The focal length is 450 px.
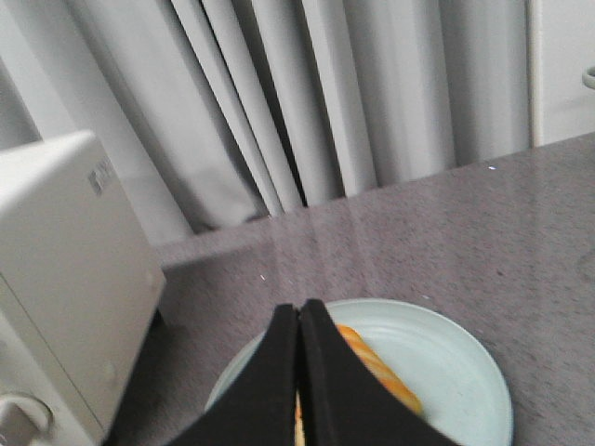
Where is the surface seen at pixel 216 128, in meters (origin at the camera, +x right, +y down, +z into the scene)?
(-0.115, -0.114, 0.613)

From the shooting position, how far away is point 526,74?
1.920 ft

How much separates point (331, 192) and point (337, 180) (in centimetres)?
1.9

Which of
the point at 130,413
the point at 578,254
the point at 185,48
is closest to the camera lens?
the point at 130,413

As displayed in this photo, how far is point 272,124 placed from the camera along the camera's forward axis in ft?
2.015

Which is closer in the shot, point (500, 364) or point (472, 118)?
point (500, 364)

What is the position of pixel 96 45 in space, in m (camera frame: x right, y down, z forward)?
(-0.259, -0.213, 0.580)

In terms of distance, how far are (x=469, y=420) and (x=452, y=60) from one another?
1.555 ft

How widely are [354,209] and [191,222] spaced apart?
25.4 cm

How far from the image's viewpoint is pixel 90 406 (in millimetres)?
313

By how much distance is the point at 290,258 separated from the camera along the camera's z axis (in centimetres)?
53.7

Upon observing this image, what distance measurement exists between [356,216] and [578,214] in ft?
0.798

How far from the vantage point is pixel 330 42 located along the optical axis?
560 mm

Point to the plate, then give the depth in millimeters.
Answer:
(456,373), 329 millimeters

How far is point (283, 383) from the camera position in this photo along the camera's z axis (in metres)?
0.077

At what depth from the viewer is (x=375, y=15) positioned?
1.959 ft

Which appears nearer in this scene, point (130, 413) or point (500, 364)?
point (500, 364)

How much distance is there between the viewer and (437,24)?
1.870ft

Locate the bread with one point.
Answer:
[376, 367]
